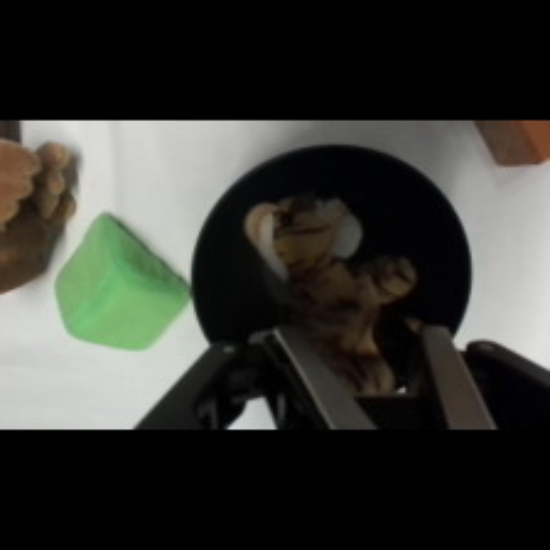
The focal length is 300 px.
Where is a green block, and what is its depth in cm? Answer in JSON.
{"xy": [116, 283], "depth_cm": 21.4}
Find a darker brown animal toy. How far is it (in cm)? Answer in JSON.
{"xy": [35, 209], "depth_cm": 22.4}
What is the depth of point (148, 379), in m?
0.29
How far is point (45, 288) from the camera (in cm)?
27.0
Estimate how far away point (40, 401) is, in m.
0.31
